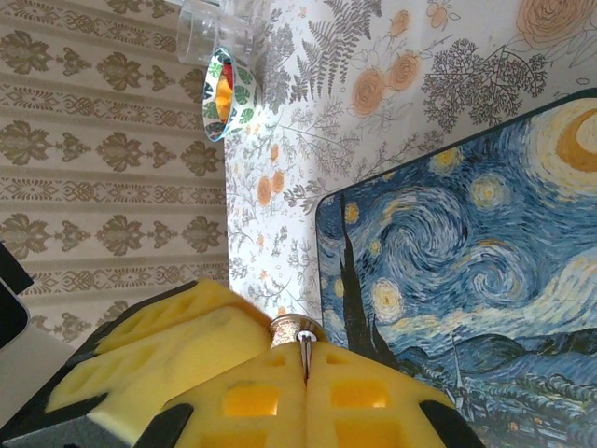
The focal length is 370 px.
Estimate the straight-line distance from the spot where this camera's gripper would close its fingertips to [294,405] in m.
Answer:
0.03

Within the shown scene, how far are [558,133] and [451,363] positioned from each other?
10.0 centimetres

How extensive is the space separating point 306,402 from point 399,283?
13.0 centimetres

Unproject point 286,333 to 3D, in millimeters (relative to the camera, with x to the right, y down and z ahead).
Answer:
(-4, 28, 94)

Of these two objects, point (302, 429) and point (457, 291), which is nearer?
point (302, 429)

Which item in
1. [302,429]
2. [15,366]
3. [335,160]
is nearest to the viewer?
[302,429]

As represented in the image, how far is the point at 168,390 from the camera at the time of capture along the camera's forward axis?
8.1 cm

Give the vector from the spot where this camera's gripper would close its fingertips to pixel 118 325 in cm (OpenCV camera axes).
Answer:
(-6.5, 0.0, 3.3)

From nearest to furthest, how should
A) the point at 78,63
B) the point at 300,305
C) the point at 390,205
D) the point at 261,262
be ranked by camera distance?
the point at 390,205 → the point at 300,305 → the point at 261,262 → the point at 78,63

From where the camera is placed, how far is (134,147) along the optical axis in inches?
24.64

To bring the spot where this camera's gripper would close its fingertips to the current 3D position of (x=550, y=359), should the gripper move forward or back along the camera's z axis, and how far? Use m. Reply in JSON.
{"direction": "forward", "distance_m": 0.031}

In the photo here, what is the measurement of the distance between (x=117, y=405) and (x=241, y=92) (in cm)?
42.3

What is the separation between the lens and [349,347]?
8.49 inches

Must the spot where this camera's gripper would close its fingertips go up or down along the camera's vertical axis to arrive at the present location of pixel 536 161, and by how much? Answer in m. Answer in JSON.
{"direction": "up", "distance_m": 0.058}

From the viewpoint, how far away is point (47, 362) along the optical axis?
12.7 centimetres

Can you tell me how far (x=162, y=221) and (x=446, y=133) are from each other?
0.52m

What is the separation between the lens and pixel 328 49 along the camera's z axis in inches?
14.35

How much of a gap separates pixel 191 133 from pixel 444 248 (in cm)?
61.2

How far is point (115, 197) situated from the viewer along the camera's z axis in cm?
60.2

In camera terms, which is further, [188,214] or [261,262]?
[188,214]

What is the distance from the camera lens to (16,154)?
537mm

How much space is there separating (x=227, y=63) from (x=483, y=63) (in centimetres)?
36.5

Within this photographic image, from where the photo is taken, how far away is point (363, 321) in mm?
206

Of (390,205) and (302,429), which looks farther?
(390,205)

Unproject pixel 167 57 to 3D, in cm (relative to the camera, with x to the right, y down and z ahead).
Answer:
(-24.8, -30.8, 66.9)

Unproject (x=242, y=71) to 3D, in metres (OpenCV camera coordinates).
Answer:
(-0.074, -0.190, 0.454)

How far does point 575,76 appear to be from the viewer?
0.603 ft
